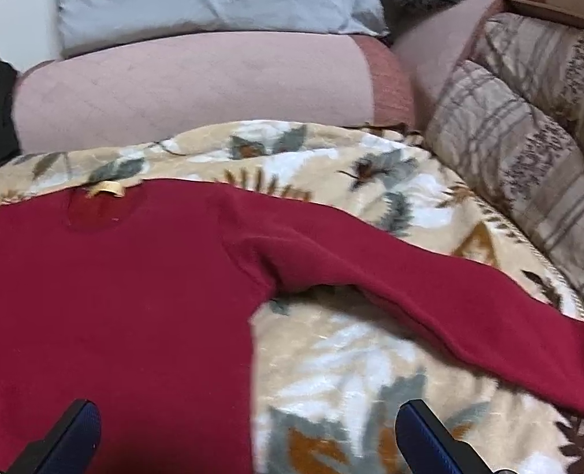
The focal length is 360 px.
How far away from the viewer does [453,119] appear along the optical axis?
0.521m

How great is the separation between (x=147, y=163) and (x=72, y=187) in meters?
0.121

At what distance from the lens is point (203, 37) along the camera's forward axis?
0.562m

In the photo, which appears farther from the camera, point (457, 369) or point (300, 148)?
point (300, 148)

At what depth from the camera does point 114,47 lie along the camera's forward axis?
565 mm

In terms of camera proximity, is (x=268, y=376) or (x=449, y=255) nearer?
(x=268, y=376)

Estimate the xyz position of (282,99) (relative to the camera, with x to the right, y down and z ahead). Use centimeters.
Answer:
(-0.9, -22.4, 54.7)

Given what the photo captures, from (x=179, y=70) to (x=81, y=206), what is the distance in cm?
28.3

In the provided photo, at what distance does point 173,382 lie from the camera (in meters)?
0.203

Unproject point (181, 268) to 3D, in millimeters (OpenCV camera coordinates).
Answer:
(-94, 26, 294)

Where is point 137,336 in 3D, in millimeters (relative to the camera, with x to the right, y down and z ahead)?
(-110, 69, 230)

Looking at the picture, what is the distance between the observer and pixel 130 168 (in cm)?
49.4

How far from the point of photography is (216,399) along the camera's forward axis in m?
0.196

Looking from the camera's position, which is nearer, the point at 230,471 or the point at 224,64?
the point at 230,471

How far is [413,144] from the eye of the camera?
1.926 ft

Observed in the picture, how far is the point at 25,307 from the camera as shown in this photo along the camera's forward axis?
247mm

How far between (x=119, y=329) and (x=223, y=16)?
588mm

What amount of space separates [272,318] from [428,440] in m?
0.192

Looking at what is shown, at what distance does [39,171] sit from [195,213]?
0.341 metres

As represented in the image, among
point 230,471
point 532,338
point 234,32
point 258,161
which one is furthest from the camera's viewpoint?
point 234,32

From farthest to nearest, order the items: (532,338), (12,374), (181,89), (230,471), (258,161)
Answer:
(181,89)
(258,161)
(532,338)
(12,374)
(230,471)

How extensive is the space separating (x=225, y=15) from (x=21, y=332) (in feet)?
2.005

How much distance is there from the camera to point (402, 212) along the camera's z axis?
40.0cm
